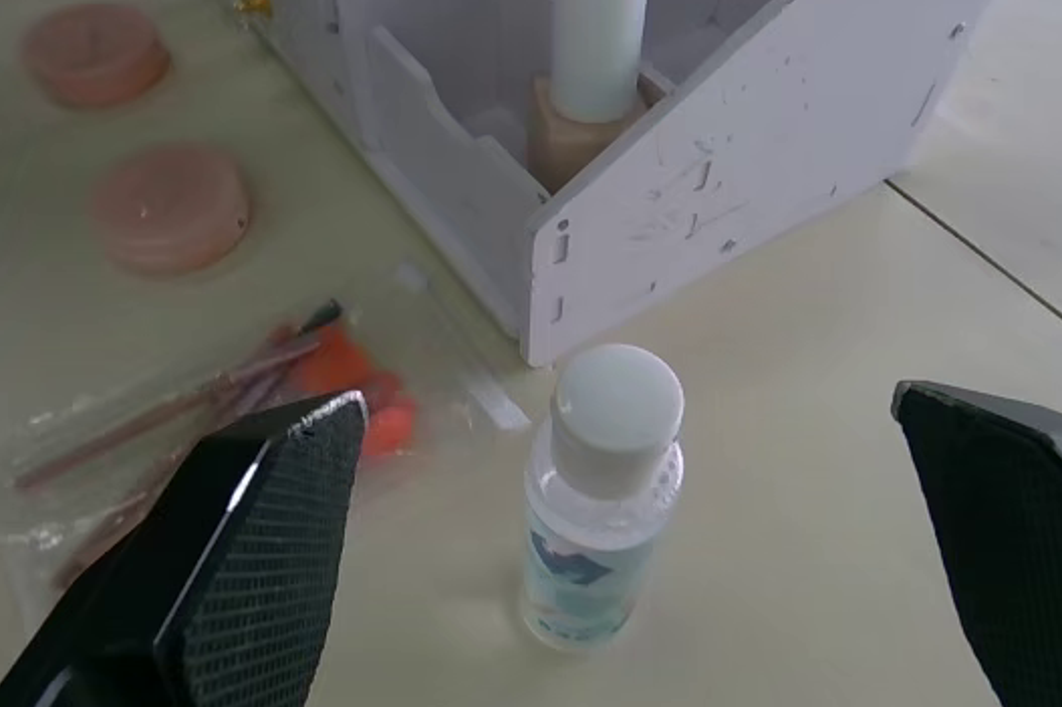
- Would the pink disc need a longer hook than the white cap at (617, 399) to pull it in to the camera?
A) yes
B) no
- A) yes
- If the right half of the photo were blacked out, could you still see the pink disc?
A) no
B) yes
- B) yes
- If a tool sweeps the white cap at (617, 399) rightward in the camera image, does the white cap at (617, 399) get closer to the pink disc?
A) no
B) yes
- A) no
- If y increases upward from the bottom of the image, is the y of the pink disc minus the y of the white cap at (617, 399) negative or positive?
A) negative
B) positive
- B) positive
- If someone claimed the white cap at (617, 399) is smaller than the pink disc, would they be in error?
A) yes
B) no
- B) no
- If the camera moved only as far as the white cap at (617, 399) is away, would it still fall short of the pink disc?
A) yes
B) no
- A) yes
